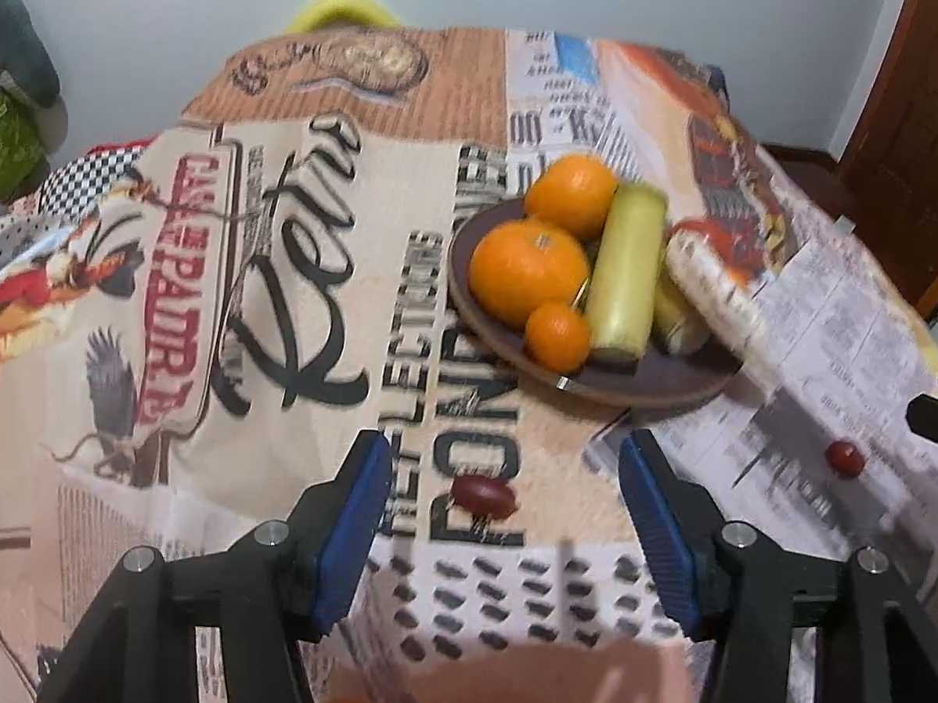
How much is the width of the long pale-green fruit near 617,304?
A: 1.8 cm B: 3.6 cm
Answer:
B
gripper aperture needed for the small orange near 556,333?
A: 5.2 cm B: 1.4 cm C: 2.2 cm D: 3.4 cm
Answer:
D
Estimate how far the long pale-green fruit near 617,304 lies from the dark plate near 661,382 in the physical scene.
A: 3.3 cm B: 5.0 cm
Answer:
B
